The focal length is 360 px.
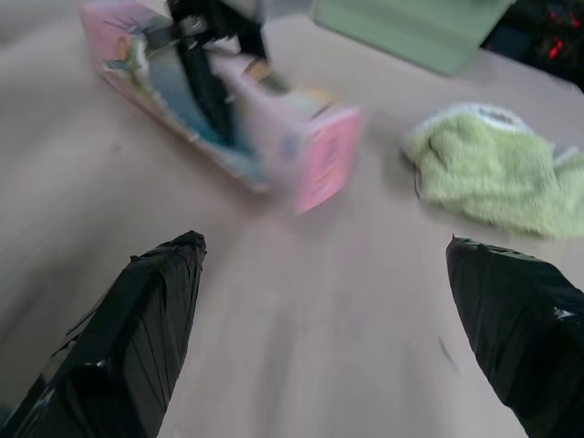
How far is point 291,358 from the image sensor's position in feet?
0.638

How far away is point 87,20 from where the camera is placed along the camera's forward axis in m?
0.275

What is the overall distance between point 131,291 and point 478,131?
11.94 inches

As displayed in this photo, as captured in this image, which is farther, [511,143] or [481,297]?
[511,143]

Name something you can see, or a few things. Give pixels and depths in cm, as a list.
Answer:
- carton [301,155]: 21.2 cm

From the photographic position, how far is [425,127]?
0.970ft

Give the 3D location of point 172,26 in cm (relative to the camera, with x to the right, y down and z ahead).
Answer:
(-7.4, -12.5, 22.6)

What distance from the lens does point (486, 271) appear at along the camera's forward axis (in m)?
0.082

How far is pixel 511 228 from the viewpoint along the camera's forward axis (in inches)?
11.93

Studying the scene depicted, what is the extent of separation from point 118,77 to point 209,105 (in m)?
0.100

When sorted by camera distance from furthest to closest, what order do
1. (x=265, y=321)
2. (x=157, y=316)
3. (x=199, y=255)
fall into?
(x=265, y=321) > (x=199, y=255) > (x=157, y=316)

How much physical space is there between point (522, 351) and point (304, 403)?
136 mm

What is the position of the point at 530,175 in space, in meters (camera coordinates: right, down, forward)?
(0.193, -0.037, 0.283)

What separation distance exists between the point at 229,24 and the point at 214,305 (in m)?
0.181

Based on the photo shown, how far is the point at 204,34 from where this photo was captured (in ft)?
0.756

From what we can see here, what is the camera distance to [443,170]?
0.283 m

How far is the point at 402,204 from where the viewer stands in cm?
30.8

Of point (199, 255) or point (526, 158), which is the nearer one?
point (199, 255)
